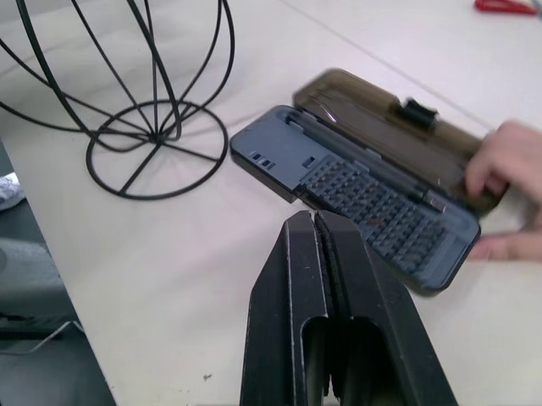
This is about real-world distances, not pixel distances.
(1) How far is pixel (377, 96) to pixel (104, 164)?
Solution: 28.2 centimeters
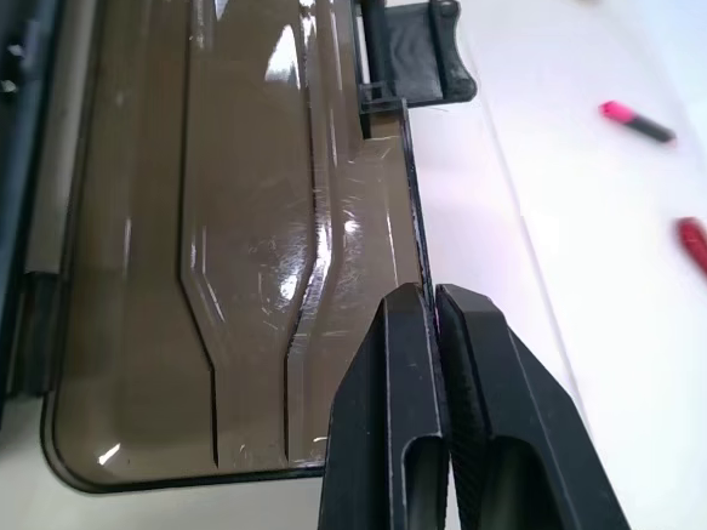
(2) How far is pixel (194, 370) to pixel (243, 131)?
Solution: 6.6 centimeters
